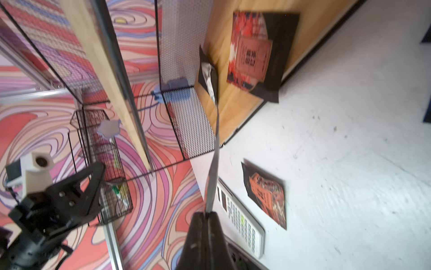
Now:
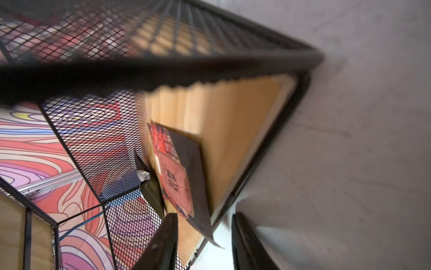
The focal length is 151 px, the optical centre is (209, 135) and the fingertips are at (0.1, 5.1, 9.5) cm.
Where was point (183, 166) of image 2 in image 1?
[271, 39]
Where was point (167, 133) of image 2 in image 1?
[260, 16]
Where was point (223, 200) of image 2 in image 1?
[298, 59]
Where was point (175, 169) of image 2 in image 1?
[259, 45]
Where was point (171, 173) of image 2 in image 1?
[252, 51]
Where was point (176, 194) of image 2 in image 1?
[250, 68]
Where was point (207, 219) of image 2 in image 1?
[279, 78]
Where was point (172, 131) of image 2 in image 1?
[269, 12]
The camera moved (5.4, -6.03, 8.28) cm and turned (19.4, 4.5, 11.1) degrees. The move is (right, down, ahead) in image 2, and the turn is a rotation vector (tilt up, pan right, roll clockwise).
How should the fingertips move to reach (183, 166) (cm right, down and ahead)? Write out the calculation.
In image 1: (271, 39)
Lens distortion: small, but non-square pixels can throw off triangulation
Depth by eye ≈ 9.8 cm
Right of the camera = (x - centre x) × depth / focal length = (183 - 209) × 9.8 / 151 = -1.7 cm
Down from the camera = (y - centre y) × depth / focal length = (166 - 135) × 9.8 / 151 = 2.0 cm
From the fingertips = (right, down, depth) - fingertips = (-1.7, 2.0, 9.8) - (0.1, 5.1, 9.5) = (-1.8, -3.1, 0.3) cm
Is that point where the fingertips would close? no
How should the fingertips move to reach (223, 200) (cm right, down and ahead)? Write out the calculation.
In image 1: (298, 59)
Lens distortion: small, but non-square pixels can throw off triangulation
Depth by eye ≈ 8.8 cm
Right of the camera ≈ 0.8 cm
Down from the camera ≈ 3.5 cm
From the fingertips = (right, down, depth) - fingertips = (0.8, 3.5, 8.8) - (0.1, 5.1, 9.5) = (0.7, -1.6, -0.7) cm
Is that point where the fingertips would close? maybe
